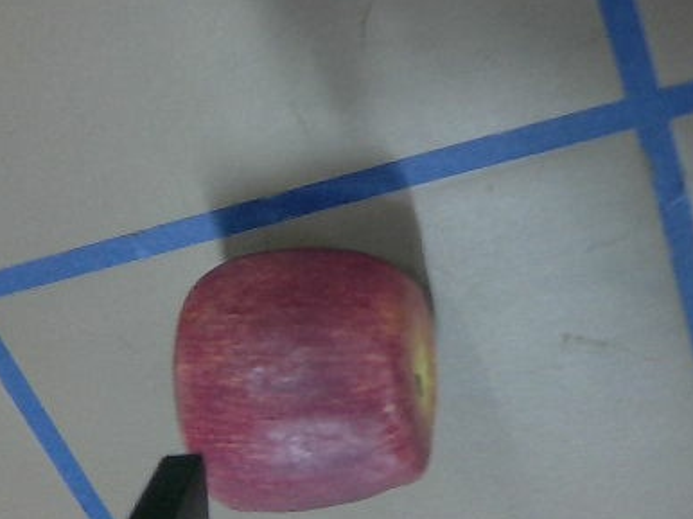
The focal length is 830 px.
Relative to the gripper's fingertips, the red apple is positioned 3.5 centimeters to the left, 0.7 centimeters up and 5.4 centimeters forward.
